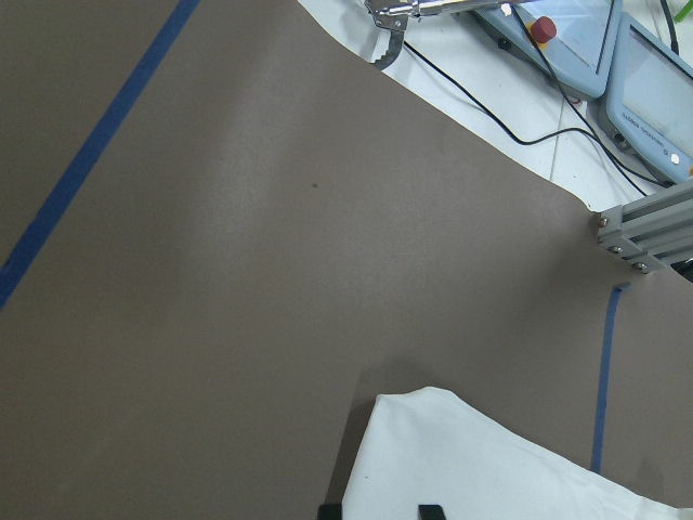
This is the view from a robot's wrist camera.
Ranking the spot at pixel <664, 55> and the spot at pixel <457, 56> by distance from the camera, which comes out farther?
1. the spot at pixel <664, 55>
2. the spot at pixel <457, 56>
Answer: 1.
Along the viewing direction, how far away is the spot at pixel <130, 169>?
1. 0.098 m
2. 0.276 m
3. 0.059 m
4. 0.165 m
Answer: 2.
Along the viewing direction, how far away is the spot at pixel <488, 68>?
1. 0.599 m
2. 1.318 m
3. 2.899 m
Answer: 1.
Tell me the distance between the camera and the spot at pixel <23, 491>.
1. 0.369 m
2. 0.219 m
Answer: 2.
